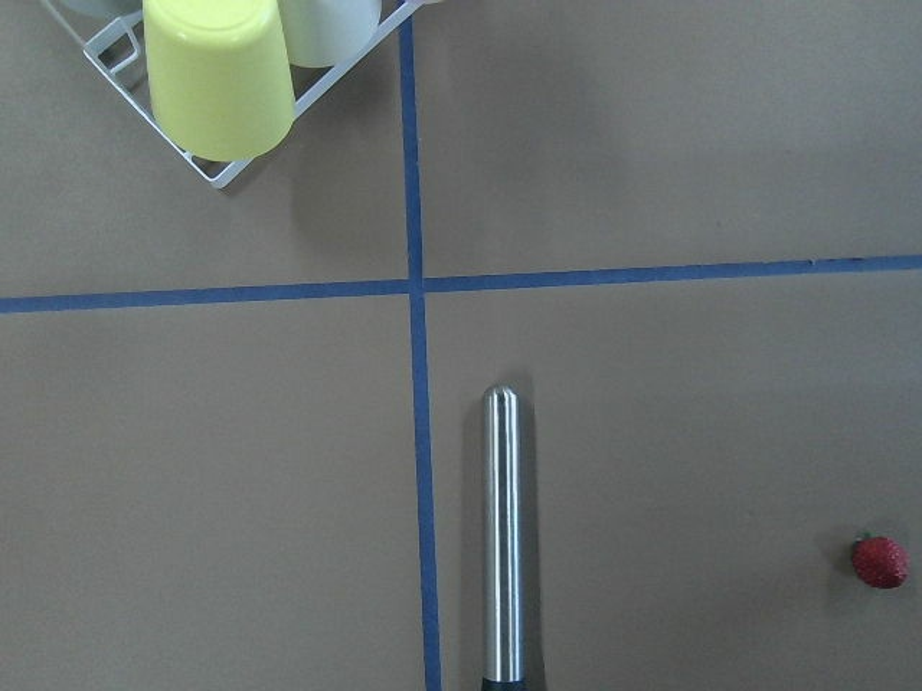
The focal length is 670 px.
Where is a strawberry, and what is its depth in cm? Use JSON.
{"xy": [879, 560], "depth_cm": 40.1}
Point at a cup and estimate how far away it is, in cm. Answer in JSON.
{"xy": [222, 92], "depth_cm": 33.3}
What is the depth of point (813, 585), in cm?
42.4
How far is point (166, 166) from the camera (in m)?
0.45
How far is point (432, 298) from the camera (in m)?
0.44
